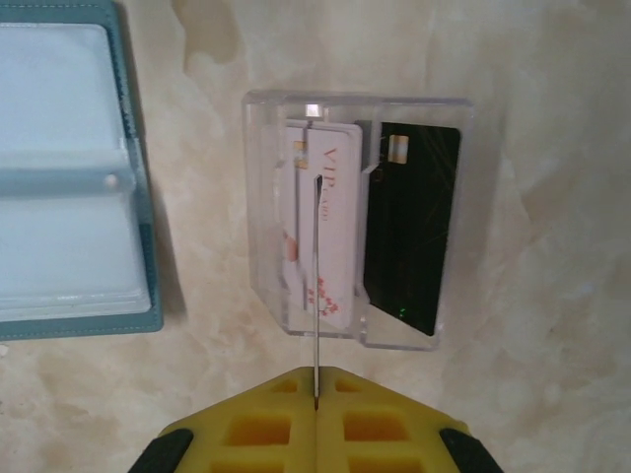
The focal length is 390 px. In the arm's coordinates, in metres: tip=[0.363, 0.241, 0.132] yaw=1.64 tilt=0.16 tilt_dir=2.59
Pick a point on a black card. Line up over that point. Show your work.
Black card: pixel (409, 197)
Going straight down, the gripper lands at: (294, 235)
Gap right in the picture ≈ 0.043 m
Gap up in the picture ≈ 0.030 m
Picture right, in the arm's axes = (cos(yaw), sin(yaw)) = (cos(1.64), sin(1.64)) = (-0.069, 0.998)
Picture up, in the arm's axes = (-sin(yaw), cos(yaw)) = (-0.998, -0.069)
Move = gap right × picture right + gap up × picture up = 0.043 × (-0.069, 0.998) + 0.030 × (-0.998, -0.069) = (-0.033, 0.041) m
Goal = tip + move = (0.363, 0.241) + (-0.033, 0.041) = (0.330, 0.282) m
Length of the move = √((-0.033)² + 0.041²) = 0.053 m
Lined up already (within 0.02 m)? 0.053 ≥ 0.02, so no
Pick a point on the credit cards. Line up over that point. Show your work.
Credit cards: pixel (409, 256)
Going straight down, the gripper lands at: (294, 235)
Gap right in the picture ≈ 0.045 m
Gap up in the picture ≈ 0.006 m, after correcting for the viewing angle (in raw pixels, the point is below the landing spot)
Picture right, in the arm's axes = (cos(yaw), sin(yaw)) = (cos(1.64), sin(1.64)) = (-0.069, 0.998)
Picture up, in the arm's axes = (-sin(yaw), cos(yaw)) = (-0.998, -0.069)
Move = gap right × picture right + gap up × picture up = 0.045 × (-0.069, 0.998) + 0.006 × (-0.998, -0.069) = (-0.009, 0.044) m
Goal = tip + move = (0.363, 0.241) + (-0.009, 0.044) = (0.354, 0.285) m
Length of the move = √((-0.009)² + 0.044²) = 0.045 m
Lined up already (within 0.02 m)? 0.045 ≥ 0.02, so no
